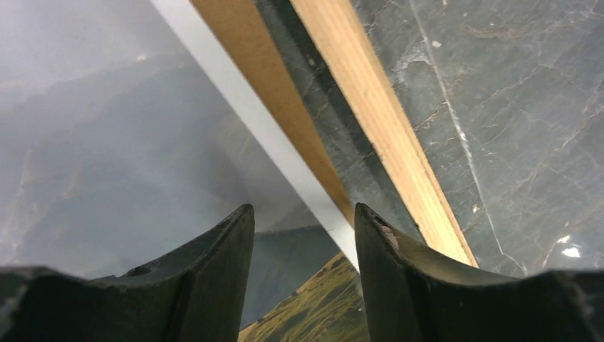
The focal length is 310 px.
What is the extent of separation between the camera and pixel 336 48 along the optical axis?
0.128 metres

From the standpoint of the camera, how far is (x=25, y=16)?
0.120 metres

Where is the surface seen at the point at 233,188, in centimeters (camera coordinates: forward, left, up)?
(15.5, 3.7, -0.8)

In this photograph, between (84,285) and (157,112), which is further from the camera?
(157,112)

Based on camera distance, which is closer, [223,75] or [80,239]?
[223,75]

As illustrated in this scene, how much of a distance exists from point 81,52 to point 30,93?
1.22 inches

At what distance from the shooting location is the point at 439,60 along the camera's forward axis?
132 millimetres

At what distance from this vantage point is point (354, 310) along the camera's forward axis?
0.189 m

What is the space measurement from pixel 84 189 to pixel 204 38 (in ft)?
0.319

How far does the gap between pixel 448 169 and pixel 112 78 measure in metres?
0.161

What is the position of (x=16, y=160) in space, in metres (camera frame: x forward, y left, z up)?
(0.144, 0.137, 0.005)

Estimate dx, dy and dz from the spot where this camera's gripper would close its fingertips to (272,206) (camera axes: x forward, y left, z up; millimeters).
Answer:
(11, 16, 0)

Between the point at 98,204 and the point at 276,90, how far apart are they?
10.8 centimetres

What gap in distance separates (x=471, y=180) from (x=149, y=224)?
0.555 feet

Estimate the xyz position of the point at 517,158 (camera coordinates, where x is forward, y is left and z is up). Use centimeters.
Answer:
(15.3, -10.6, 0.7)

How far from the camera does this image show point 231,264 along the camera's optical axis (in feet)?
0.333

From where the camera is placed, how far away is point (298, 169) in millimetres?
151

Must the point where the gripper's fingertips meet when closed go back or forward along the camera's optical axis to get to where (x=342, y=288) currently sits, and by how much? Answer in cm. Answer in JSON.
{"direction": "forward", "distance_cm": 3.3}

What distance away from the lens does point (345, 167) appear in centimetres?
15.2

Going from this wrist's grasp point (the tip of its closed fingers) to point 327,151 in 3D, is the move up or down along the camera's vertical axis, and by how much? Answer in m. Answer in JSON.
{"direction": "up", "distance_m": 0.028}

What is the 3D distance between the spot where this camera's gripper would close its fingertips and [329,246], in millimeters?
35

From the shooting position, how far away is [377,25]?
0.126 metres

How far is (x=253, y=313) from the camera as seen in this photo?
18.9 cm

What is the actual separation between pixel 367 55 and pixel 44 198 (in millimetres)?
171

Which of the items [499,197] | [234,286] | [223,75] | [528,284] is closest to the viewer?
[528,284]

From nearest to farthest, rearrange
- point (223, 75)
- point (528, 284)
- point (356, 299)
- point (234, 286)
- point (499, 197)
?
point (528, 284)
point (234, 286)
point (223, 75)
point (499, 197)
point (356, 299)

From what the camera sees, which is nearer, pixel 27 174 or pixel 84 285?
pixel 84 285
